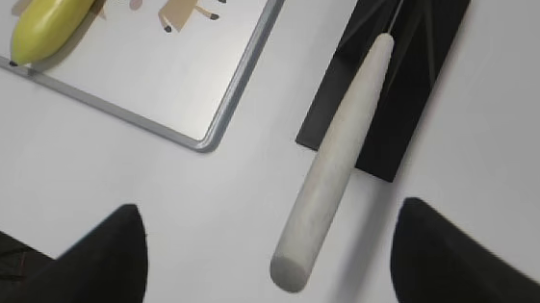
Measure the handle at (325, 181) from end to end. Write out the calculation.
Actual size ≈ 13.1 cm
Edges: (282, 288), (386, 34)
Size in pixels = √((386 − 282)² + (288 − 34)²) = 274 px
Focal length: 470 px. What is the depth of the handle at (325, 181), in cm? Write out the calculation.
Distance from the camera = focal length × actual size ÷ size in pixels = 470 × 13.1 ÷ 274 = 22.5 cm
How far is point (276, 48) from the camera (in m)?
0.38
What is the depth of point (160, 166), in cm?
37.5
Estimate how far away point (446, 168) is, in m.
0.35
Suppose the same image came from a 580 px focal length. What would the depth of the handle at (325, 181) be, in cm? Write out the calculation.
Distance from the camera = focal length × actual size ÷ size in pixels = 580 × 13.1 ÷ 274 = 27.7 cm
